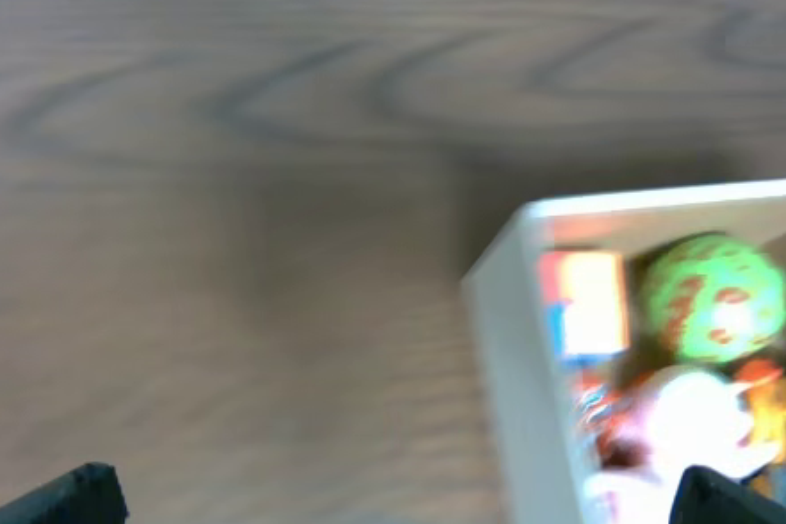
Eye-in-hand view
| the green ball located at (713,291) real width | 65mm. |
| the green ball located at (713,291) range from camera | 277mm. |
